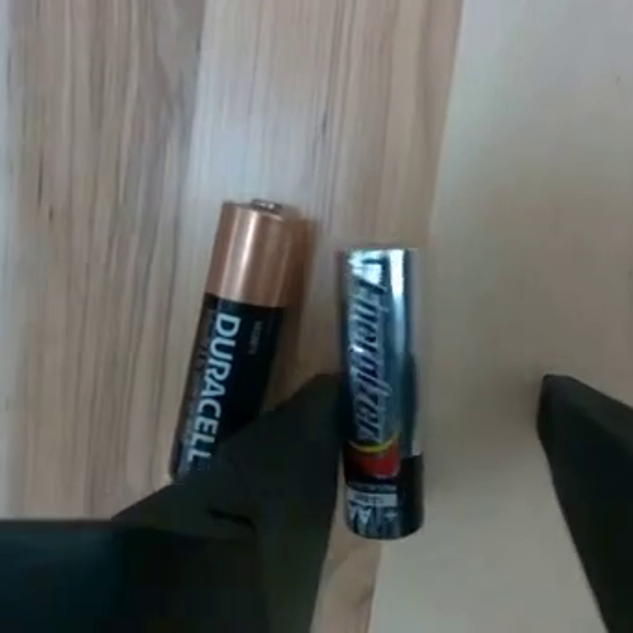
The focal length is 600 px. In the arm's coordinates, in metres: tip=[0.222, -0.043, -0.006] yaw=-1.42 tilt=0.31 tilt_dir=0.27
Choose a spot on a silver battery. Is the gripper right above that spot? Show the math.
Silver battery: pixel (382, 389)
Going straight down, the gripper lands at: (438, 409)
Offset right in the picture ≈ -0.009 m
Offset up in the picture ≈ 0.006 m
Picture right, in the arm's axes = (cos(yaw), sin(yaw)) = (cos(-1.42), sin(-1.42)) = (0.150, -0.989)
Picture up, in the arm's axes = (-sin(yaw), cos(yaw)) = (0.989, 0.150)
Move = offset right × picture right + offset up × picture up = -0.009 × (0.150, -0.989) + 0.006 × (0.989, 0.150) = (0.005, 0.010) m
Target = tip + move = (0.222, -0.043) + (0.005, 0.010) = (0.227, -0.033) m
Distance to move = √(0.005² + 0.010²) = 0.011 m
Lined up (within 0.02 m)? 0.011 < 0.02, so yes
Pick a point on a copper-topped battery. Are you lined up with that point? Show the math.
Copper-topped battery: pixel (230, 337)
Going straight down, the gripper lands at: (438, 409)
Offset right in the picture ≈ -0.033 m
Offset up in the picture ≈ 0.015 m
Picture right, in the arm's axes = (cos(yaw), sin(yaw)) = (cos(-1.42), sin(-1.42)) = (0.150, -0.989)
Picture up, in the arm's axes = (-sin(yaw), cos(yaw)) = (0.989, 0.150)
Move = offset right × picture right + offset up × picture up = -0.033 × (0.150, -0.989) + 0.015 × (0.989, 0.150) = (0.010, 0.035) m
Target = tip + move = (0.222, -0.043) + (0.010, 0.035) = (0.232, -0.008) m
Distance to move = √(0.010² + 0.035²) = 0.036 m
Lined up (within 0.02 m)? 0.036 ≥ 0.02, so no
